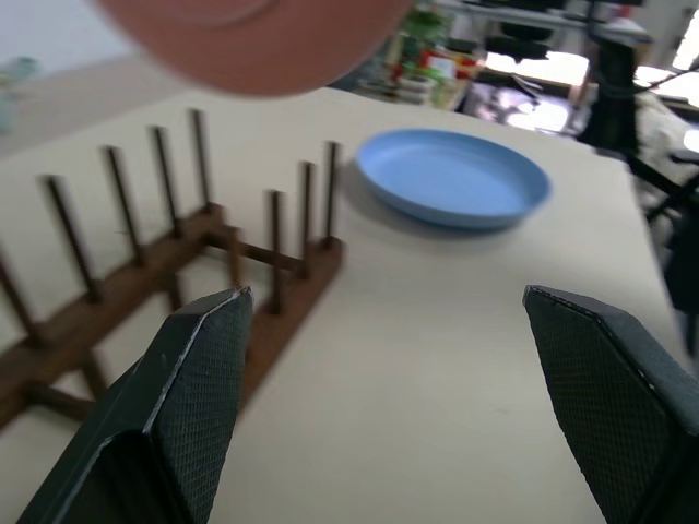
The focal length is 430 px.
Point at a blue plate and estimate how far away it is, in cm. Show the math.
Position in the image: (448, 179)
Opposite edges: (358, 161), (545, 198)
Span in the image = √((545 - 358)² + (198 - 161)²) = 191 px
True span ≈ 18.5 cm
Depth = focal length · true span / span in the image = 430 · 18.5 / 191 = 41.6 cm
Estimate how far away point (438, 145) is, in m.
0.515
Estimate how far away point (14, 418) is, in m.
0.203
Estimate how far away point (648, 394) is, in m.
0.062
